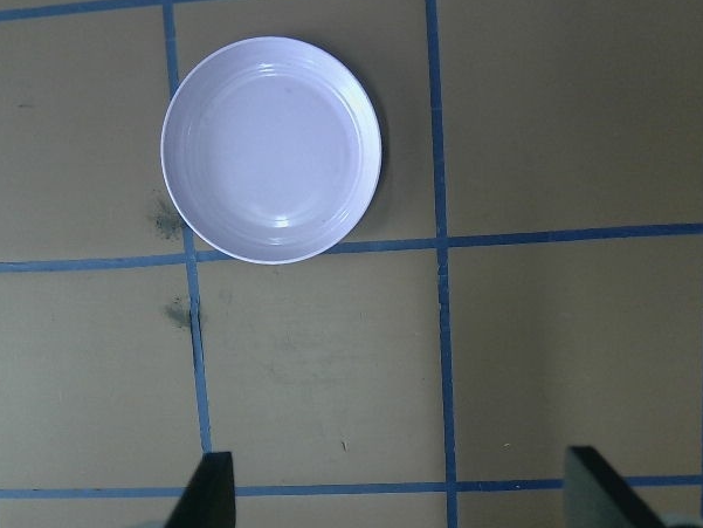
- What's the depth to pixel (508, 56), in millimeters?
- Estimated at 479 millimeters.
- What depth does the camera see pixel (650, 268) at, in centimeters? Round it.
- I'd estimate 49 centimeters.
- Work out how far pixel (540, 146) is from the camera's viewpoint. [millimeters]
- About 485 millimeters.
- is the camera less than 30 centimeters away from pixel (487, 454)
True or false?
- False.
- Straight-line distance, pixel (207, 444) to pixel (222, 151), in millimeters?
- Best guess: 288 millimeters.
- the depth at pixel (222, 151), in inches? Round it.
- Roughly 20 inches from the viewpoint.
